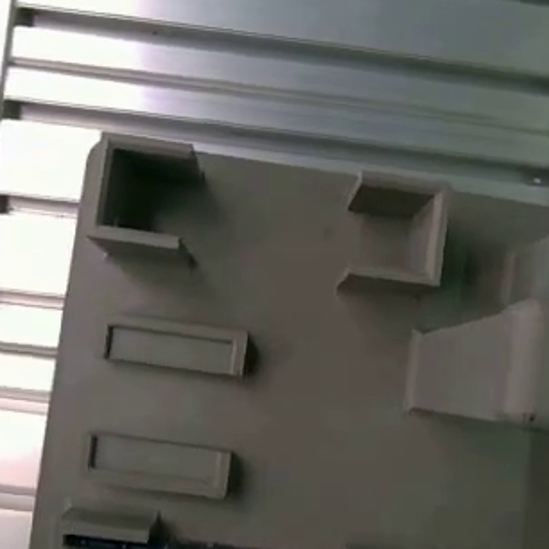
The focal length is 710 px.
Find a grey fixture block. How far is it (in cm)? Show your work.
Location: (137, 339)
Opposite edges: (107, 336), (247, 355)
Apparent size = sqrt((247 - 107)**2 + (355 - 336)**2) = 141 px
Real size ~ 5.5 cm
Distance from the camera = focal length * real size / apparent size = 710 * 5.5 / 141 = 27.7 cm
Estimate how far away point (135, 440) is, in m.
0.27
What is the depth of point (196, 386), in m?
0.28
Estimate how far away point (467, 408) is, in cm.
19.7
